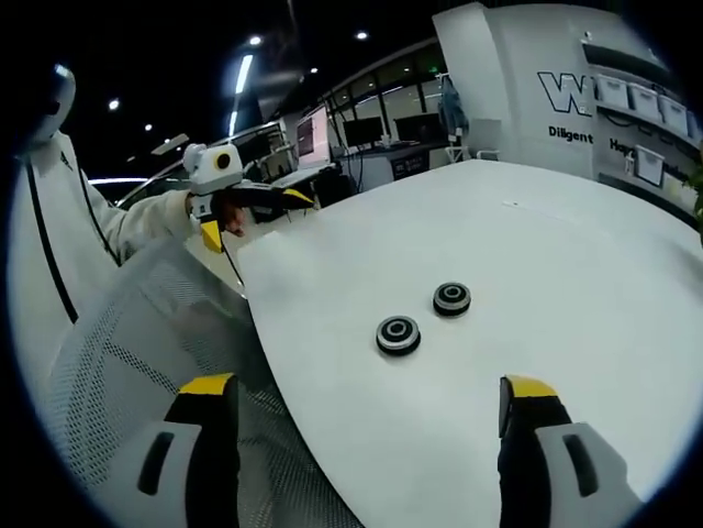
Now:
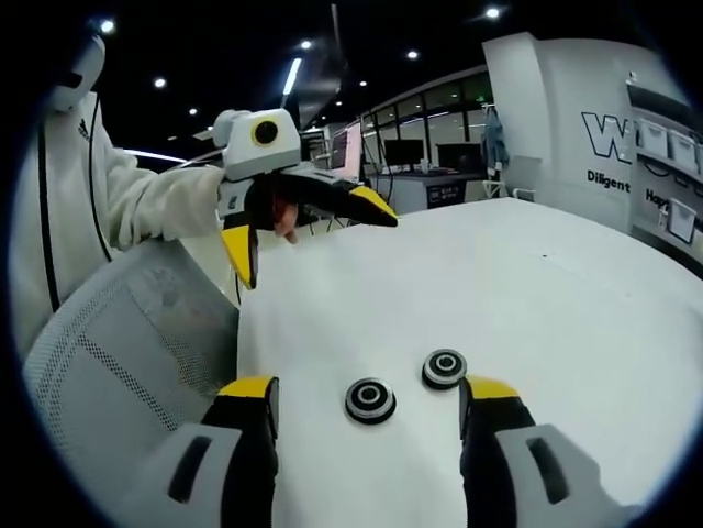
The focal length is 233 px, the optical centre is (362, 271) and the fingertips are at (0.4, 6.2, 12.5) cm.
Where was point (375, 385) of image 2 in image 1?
[400, 320]
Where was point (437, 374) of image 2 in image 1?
[446, 301]
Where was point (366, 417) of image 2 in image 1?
[397, 348]
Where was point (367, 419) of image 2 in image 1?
[399, 350]
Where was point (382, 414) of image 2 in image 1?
[411, 343]
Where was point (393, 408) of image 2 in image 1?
[419, 337]
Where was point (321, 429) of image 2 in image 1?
[360, 370]
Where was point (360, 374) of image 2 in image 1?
[384, 315]
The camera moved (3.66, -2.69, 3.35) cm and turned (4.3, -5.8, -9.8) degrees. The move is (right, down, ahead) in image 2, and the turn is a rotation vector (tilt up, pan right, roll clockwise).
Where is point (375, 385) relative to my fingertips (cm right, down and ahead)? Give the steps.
In image 1: (400, 320)
Lens distortion: too large to triangulate
Depth ≈ 18.7 cm
Right of the camera ≈ 1.1 cm
Down from the camera ≈ 10.0 cm
Offset = (right, down, depth) - fingertips = (1.1, 10.0, 18.7) - (0.4, 6.2, 12.5) = (0.7, 3.8, 6.2) cm
Is that point where the fingertips would close? no
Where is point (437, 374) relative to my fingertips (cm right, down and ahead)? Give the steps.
In image 1: (446, 301)
Lens distortion: too large to triangulate
Depth ≈ 18.9 cm
Right of the camera ≈ 6.8 cm
Down from the camera ≈ 9.4 cm
Offset = (right, down, depth) - fingertips = (6.8, 9.4, 18.9) - (0.4, 6.2, 12.5) = (6.4, 3.2, 6.4) cm
Is that point where the fingertips would close? no
